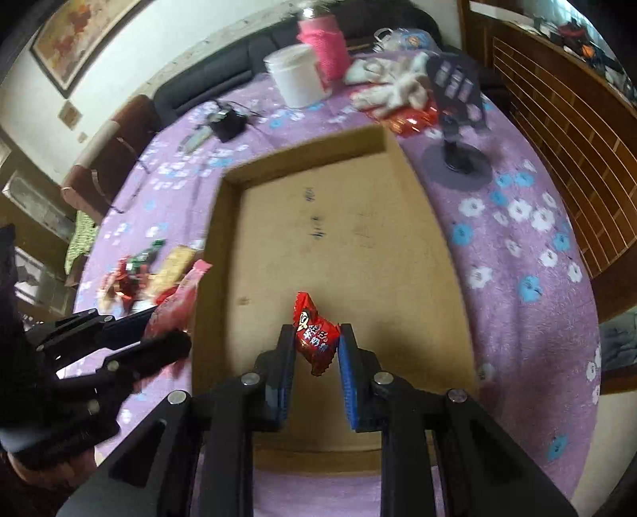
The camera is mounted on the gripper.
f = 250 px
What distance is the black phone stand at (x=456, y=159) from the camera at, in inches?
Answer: I'd estimate 8.6 inches.
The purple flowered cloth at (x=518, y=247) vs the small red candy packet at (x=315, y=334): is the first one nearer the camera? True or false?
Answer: false
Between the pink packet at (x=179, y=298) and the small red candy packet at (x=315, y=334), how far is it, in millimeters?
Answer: Roughly 78 millimeters in a straight line.
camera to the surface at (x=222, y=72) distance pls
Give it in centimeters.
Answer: 104.2 centimeters or so.
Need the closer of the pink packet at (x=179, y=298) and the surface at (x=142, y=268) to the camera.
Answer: I'd say the pink packet at (x=179, y=298).
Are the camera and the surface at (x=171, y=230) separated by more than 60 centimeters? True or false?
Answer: false
